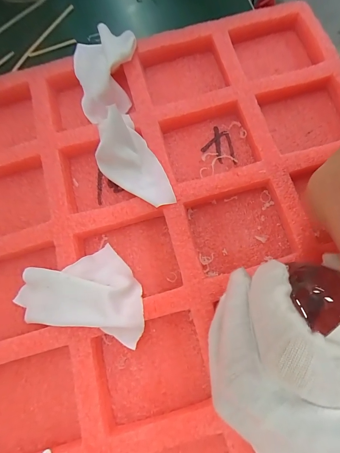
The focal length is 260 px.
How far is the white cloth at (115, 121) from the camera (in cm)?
20.6
